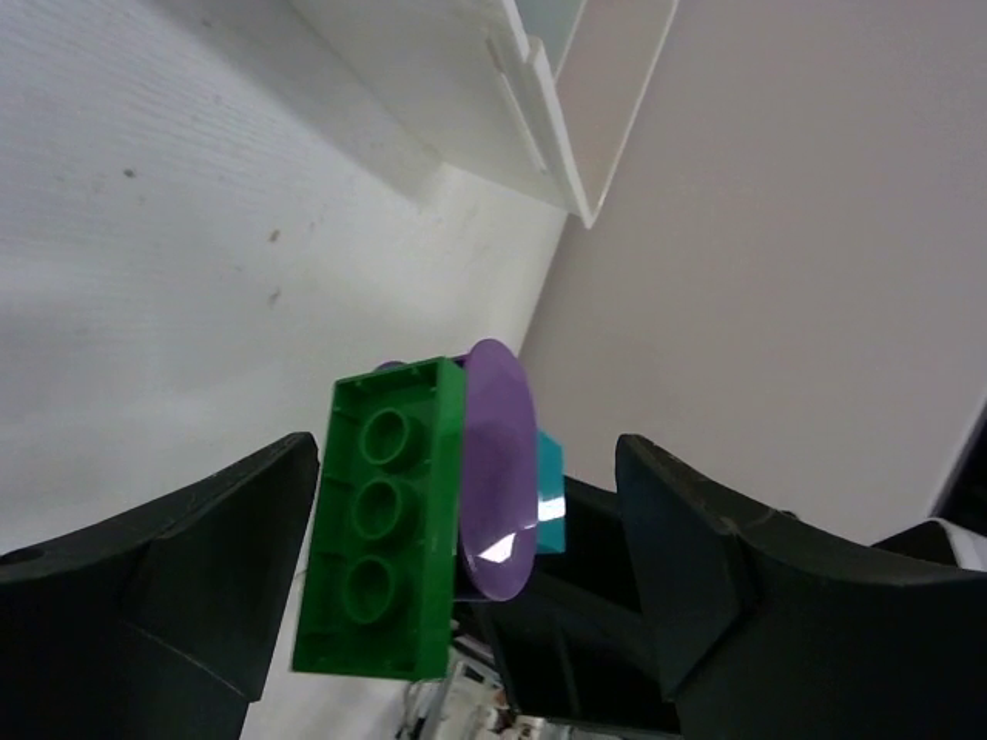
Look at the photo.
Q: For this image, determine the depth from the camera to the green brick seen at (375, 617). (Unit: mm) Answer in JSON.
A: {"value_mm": 111}
